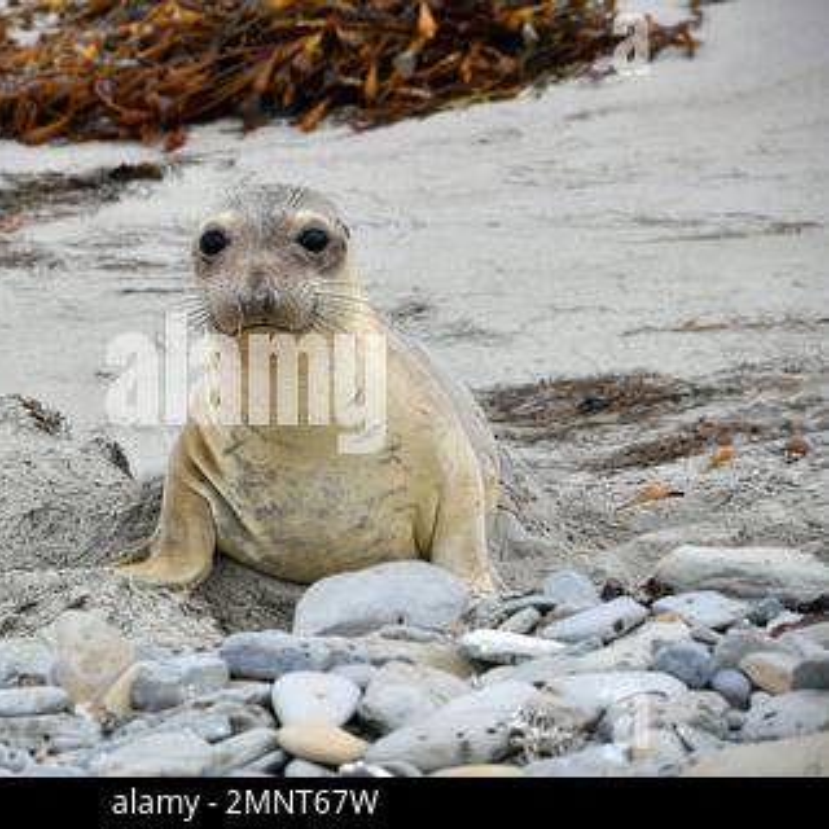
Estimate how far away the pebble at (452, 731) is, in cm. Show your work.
Edge pixels: (379, 763), (531, 684)
Real size ≈ 25.8 cm
Size in the image = √((531 − 379)² + (763 − 684)²) = 171 px
Focal length ≈ 2040 px
Distance = focal length × real size / size in the image = 2040 × 25.8 / 171 = 307.8 cm
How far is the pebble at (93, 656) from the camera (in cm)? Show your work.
Edge pixels: (93, 610), (93, 703)
Real size ≈ 16.0 cm
Size in the image = 703 − 610 = 93 px
Distance = focal length × real size / size in the image = 2040 × 16.0 / 93 = 351.0 cm
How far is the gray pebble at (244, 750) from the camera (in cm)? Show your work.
Edge pixels: (211, 763), (276, 735)
Real size ≈ 10.7 cm
Size in the image = √((276 − 211)² + (763 − 735)²) = 71 px
Distance = focal length × real size / size in the image = 2040 × 10.7 / 71 = 307.4 cm
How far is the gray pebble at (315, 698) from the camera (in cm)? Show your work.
Edge pixels: (270, 695), (360, 697)
Real size ≈ 14.4 cm
Size in the image = √((360 − 270)² + (697 − 695)²) = 90 px
Distance = focal length × real size / size in the image = 2040 × 14.4 / 90 = 326.4 cm
